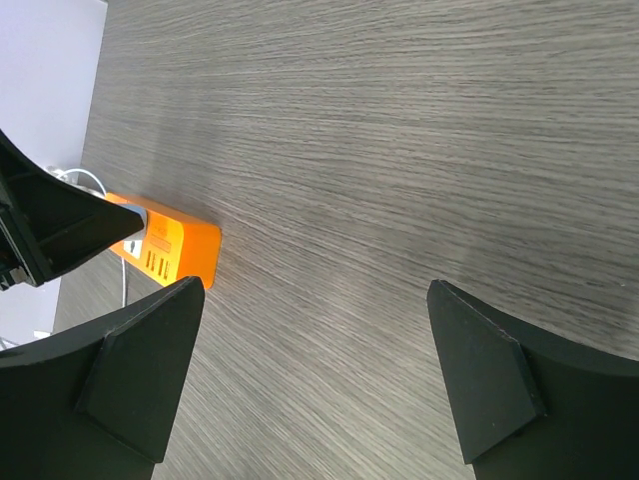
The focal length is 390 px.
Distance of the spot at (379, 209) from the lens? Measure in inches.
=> 7.7 in
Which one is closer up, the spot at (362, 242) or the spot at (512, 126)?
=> the spot at (512, 126)
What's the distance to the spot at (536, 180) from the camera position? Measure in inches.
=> 5.9 in
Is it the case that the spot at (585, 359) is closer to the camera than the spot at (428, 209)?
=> yes
